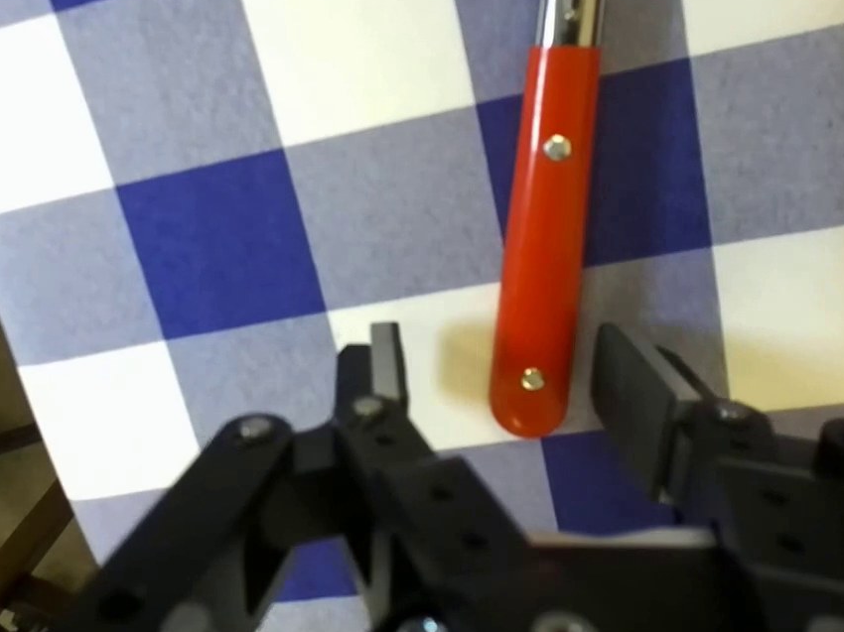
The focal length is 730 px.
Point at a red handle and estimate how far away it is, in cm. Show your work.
Position in the image: (545, 228)
Opposite edges: (524, 437), (564, 46)
Span in the image = √((564 - 524)² + (437 - 46)²) = 393 px
Actual span ≈ 8.8 cm
Depth = focal length · actual span / span in the image = 730 · 8.8 / 393 = 16.3 cm
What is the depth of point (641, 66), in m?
0.153
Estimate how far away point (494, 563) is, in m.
0.084
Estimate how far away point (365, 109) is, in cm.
16.4
